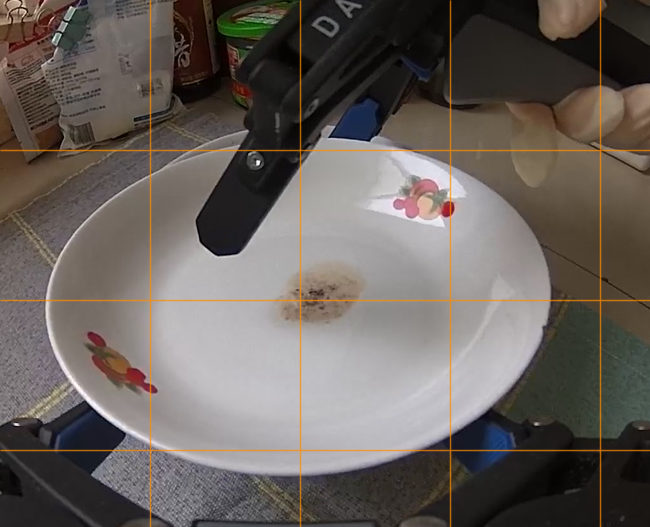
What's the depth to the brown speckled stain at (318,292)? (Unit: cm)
18.6 centimeters
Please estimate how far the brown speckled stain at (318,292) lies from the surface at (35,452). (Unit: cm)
12.7 centimeters
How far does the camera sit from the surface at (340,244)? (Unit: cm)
20.5 centimeters
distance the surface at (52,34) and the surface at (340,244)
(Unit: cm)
32.2 centimeters
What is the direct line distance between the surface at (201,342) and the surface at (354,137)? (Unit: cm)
12.6 centimeters
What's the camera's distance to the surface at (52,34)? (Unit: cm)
32.2 centimeters
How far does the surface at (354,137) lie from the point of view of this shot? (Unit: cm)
23.1 centimeters
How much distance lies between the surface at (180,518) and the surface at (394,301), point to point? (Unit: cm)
12.0 centimeters
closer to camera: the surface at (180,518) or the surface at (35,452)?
the surface at (35,452)
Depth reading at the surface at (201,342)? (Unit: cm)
16.6 centimeters
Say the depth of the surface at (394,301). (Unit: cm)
18.3 centimeters
